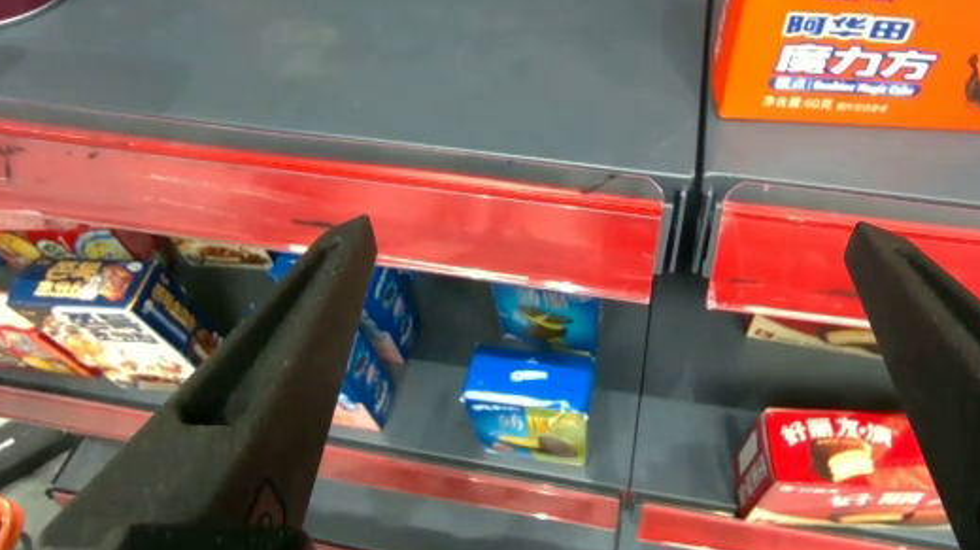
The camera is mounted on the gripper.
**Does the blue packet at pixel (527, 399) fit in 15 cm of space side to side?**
Yes.

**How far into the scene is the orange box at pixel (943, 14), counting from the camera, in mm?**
191 mm.

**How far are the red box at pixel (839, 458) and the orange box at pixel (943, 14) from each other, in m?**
0.384 m.

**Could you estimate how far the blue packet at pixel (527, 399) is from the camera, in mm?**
488 mm.

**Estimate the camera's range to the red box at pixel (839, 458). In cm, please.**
48.1 cm.

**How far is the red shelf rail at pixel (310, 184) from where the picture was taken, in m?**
0.231 m.

